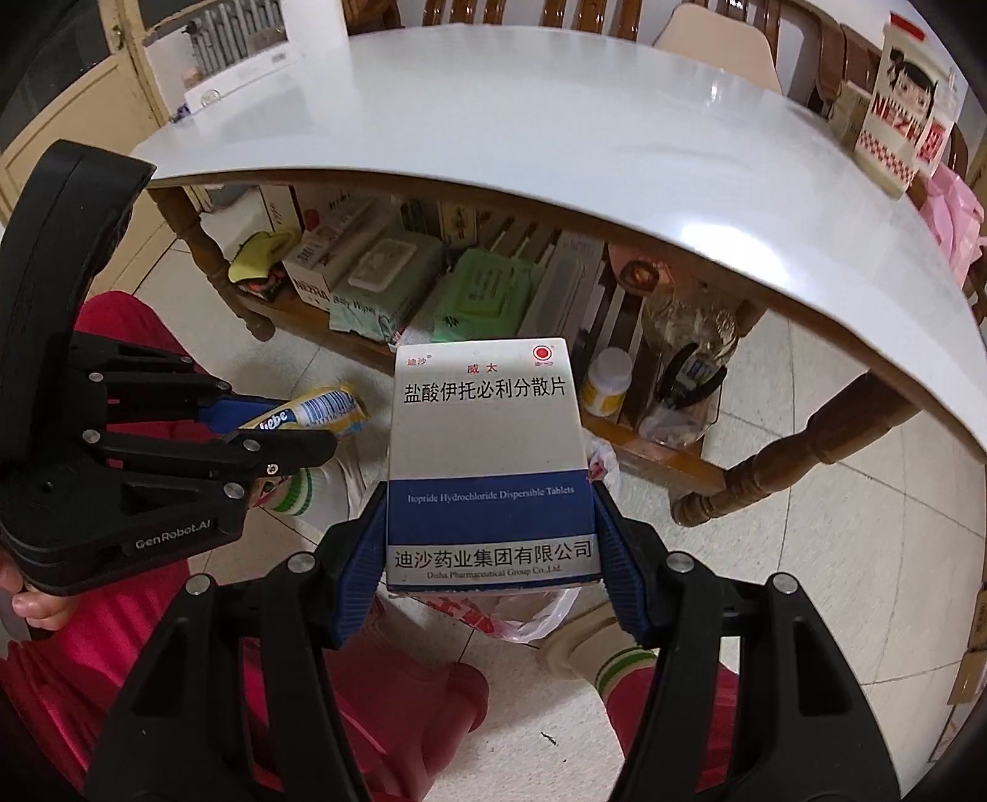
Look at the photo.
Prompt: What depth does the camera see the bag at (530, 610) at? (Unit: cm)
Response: 32.8 centimetres or so.

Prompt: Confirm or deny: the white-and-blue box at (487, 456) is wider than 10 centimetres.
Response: No.

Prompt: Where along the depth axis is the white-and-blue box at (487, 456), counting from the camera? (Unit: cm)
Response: About 11.1 centimetres.

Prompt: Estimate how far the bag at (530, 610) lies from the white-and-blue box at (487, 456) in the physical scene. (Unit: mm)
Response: Around 293 millimetres.

